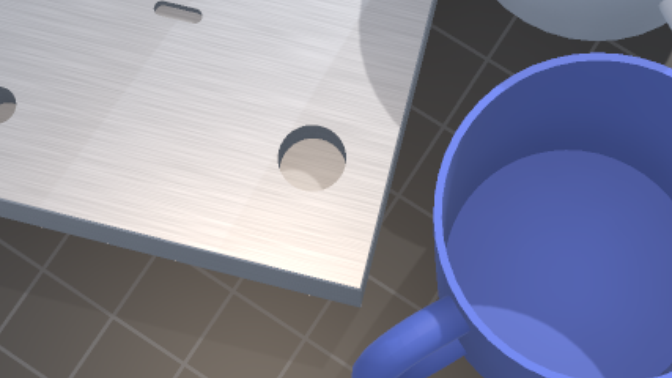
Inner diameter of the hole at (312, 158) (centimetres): 2 centimeters
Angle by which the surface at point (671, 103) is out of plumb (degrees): 3°
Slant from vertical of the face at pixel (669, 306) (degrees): 90°
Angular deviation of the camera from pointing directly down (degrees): 14°
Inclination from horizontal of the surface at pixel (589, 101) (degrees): 87°
